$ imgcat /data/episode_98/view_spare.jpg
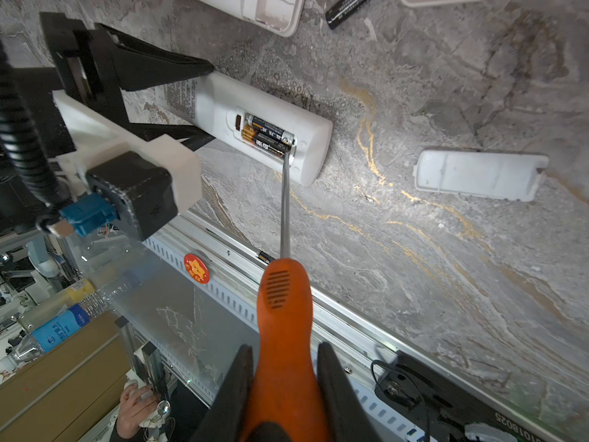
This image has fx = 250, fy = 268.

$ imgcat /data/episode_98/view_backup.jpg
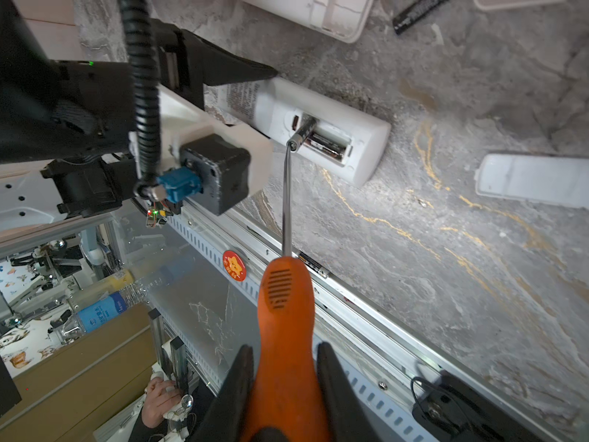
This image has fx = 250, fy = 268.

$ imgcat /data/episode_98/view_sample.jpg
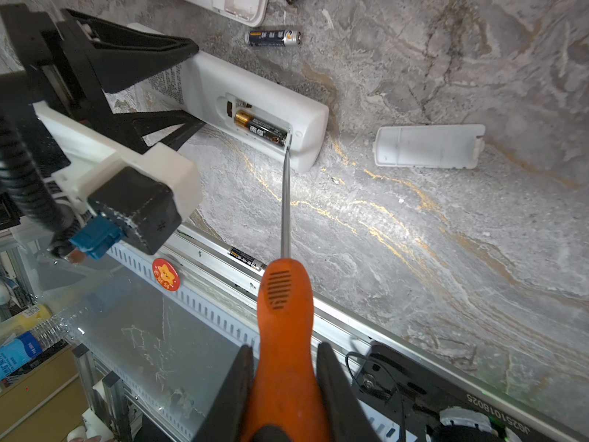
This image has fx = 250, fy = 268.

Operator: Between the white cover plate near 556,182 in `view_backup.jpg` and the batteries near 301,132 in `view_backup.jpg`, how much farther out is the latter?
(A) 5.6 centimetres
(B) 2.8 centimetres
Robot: (A)
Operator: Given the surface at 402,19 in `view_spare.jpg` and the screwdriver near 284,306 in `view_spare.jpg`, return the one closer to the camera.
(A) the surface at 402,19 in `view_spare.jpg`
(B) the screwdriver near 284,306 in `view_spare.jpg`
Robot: (B)
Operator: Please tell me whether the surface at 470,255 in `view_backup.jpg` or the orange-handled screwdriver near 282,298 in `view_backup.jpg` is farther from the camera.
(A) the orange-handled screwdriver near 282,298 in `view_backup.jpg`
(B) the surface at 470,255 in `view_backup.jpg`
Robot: (B)
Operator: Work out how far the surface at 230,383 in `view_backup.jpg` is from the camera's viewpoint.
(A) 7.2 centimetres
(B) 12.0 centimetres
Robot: (A)
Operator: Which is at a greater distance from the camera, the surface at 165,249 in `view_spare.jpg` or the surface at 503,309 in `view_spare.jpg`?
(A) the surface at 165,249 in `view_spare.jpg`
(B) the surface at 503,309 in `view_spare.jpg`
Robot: (A)
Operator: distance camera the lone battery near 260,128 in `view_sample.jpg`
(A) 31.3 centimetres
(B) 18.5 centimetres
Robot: (B)
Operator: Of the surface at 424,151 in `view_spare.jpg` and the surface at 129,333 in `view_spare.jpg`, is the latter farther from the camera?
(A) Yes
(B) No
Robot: (A)
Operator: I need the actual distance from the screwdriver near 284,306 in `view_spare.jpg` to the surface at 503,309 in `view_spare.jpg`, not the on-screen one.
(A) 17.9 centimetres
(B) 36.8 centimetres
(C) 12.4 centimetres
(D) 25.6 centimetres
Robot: (A)
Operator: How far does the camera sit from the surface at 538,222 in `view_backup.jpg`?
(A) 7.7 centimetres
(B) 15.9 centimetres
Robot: (B)
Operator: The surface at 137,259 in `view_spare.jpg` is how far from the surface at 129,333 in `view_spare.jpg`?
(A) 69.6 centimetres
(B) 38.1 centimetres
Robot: (B)
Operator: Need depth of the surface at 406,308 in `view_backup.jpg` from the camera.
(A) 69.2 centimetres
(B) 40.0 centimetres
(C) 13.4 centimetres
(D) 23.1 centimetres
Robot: (D)
